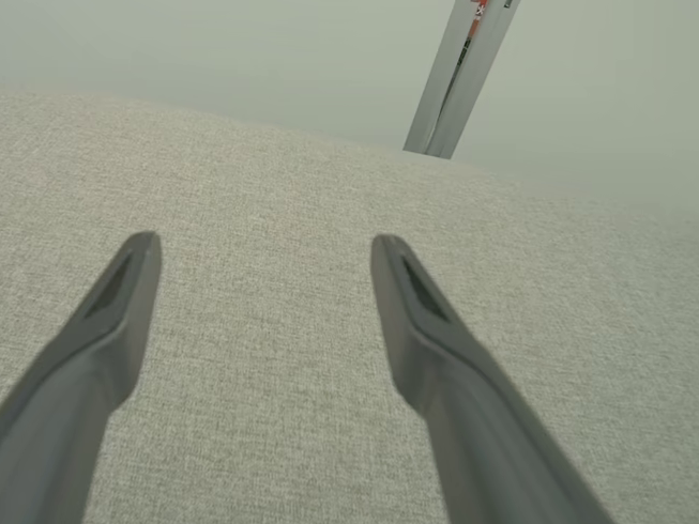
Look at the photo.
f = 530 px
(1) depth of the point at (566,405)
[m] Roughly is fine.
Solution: 0.27 m.
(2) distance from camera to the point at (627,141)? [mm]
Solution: 812 mm.
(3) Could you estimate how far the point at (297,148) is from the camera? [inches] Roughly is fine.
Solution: 17 in.
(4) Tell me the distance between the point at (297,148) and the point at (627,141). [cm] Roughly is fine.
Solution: 59 cm.
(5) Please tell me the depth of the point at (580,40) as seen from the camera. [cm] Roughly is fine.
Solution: 72 cm.
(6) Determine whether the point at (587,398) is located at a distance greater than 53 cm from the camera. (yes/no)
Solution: No.
